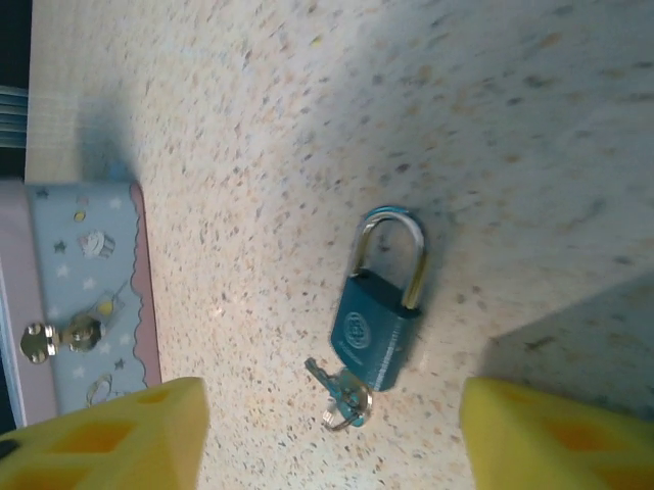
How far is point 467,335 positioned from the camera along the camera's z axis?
0.10 metres

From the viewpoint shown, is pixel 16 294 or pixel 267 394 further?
pixel 16 294

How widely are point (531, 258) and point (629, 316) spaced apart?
2.0 cm

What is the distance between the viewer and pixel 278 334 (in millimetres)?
156

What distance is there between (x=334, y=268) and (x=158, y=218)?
0.15m

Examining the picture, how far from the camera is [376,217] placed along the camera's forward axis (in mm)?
111

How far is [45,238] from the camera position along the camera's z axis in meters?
0.21

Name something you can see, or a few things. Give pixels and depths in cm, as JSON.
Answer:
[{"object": "key", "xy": [343, 394], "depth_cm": 13.2}, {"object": "padlock", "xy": [376, 319], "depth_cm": 10.1}, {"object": "speckled table", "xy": [511, 102], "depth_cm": 8.2}]

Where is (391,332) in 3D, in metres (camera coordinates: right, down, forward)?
(0.016, 0.020, 0.098)

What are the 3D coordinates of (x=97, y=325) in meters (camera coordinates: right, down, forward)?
(-0.134, 0.044, 0.230)

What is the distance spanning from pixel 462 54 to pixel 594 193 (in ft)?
0.14

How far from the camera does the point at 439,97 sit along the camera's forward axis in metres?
0.09

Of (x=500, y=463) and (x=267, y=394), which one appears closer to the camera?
(x=500, y=463)

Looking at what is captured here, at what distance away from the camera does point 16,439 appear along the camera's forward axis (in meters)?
0.07

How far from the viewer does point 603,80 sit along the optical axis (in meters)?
0.07

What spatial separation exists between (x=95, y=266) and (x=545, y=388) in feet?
0.77

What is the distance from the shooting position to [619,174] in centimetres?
7.0

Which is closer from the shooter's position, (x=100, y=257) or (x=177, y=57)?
(x=177, y=57)
